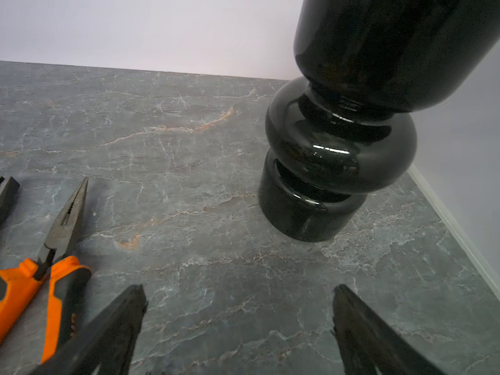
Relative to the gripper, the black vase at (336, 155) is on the right.
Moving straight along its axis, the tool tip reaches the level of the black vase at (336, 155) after 53 millimetres.
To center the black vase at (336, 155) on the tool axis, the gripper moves 56 millimetres to the right and 42 millimetres up.
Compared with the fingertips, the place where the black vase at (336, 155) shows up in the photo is higher.
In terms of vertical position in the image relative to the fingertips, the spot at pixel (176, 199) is further up.
